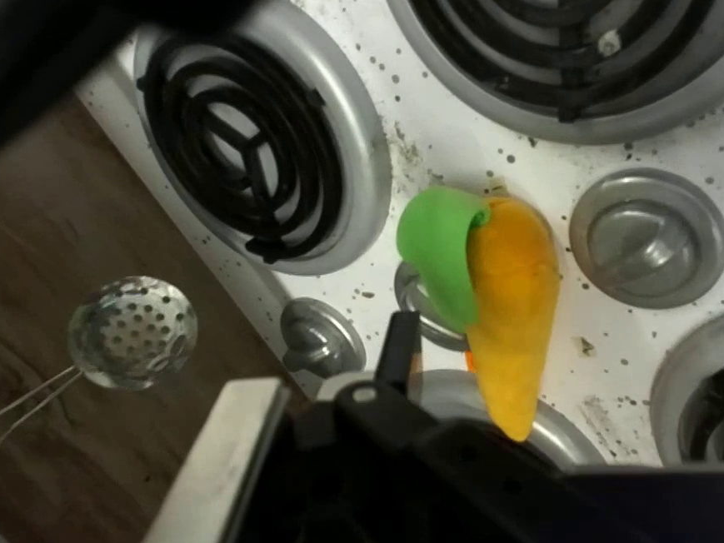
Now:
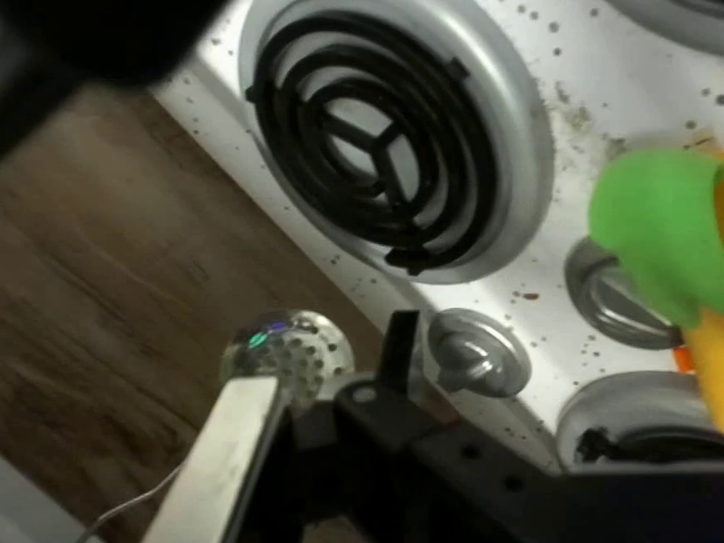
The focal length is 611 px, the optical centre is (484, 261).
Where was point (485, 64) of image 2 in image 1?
[338, 98]
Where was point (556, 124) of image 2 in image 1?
[393, 155]
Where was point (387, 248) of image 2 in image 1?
[249, 236]
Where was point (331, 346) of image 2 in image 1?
[179, 316]
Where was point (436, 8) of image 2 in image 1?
[303, 46]
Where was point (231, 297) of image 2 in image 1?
[98, 260]
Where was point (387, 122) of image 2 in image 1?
[256, 129]
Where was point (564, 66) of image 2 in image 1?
[401, 110]
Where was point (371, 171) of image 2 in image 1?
[241, 167]
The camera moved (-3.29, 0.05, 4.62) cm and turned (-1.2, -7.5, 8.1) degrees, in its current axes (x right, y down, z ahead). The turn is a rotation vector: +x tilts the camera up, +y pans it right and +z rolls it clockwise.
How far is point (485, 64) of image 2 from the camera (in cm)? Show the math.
Match in image 1: (338, 98)
Lens distortion: small
Without the rotation = (338, 98) rotated by (1.2, 7.5, -8.1) degrees = (398, 105)
Parallax in x = 398 − 485 = -87 px
Pixels from centre = 398 − 484 = -86 px
Depth = (focal length × move right − pixels from centre × move ahead) ÷ parallax = (611 × (-3.29) − (-86) × 4.62) ÷ (-87) = (-2010.19 − (-397.32)) ÷ (-87) = -1612.87 ÷ (-87) = 18.5 cm
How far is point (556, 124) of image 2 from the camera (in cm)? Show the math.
Match in image 1: (393, 155)
Lens distortion: small
Without the rotation = (393, 155) rotated by (1.2, 7.5, -8.1) degrees = (458, 151)
Parallax in x = 458 − 556 = -98 px
Pixels from centre = 458 − 484 = -26 px
Depth = (focal length × move right − pixels from centre × move ahead) ÷ parallax = (611 × (-3.29) − (-26) × 4.62) ÷ (-98) = (-2010.19 − (-120.12)) ÷ (-98) = -1890.07 ÷ (-98) = 19.3 cm
